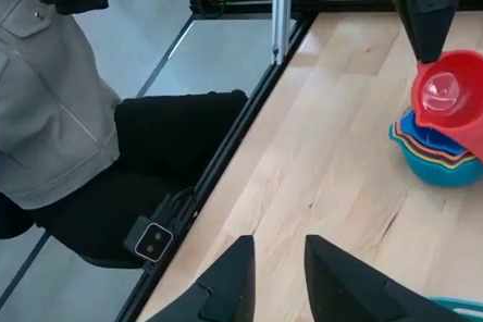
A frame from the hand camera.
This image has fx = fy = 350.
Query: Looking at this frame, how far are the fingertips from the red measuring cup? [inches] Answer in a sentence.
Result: Measured from the fingertips, the red measuring cup is 9.6 inches away.
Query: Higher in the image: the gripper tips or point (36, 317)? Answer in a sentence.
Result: The gripper tips are higher in the image.
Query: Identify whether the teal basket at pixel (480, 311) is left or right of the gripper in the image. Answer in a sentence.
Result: To grasp the teal basket, the jaws have to slide right.
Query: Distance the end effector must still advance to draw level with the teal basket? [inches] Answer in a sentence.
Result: Along the tool axis, the teal basket sits beyond the tool tip by 4.2 inches.
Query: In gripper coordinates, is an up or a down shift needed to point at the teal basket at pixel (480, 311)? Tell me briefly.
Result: Move the gripper down.
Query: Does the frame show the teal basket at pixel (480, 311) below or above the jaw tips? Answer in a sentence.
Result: In the frame, the teal basket at pixel (480, 311) is below the jaw tips.
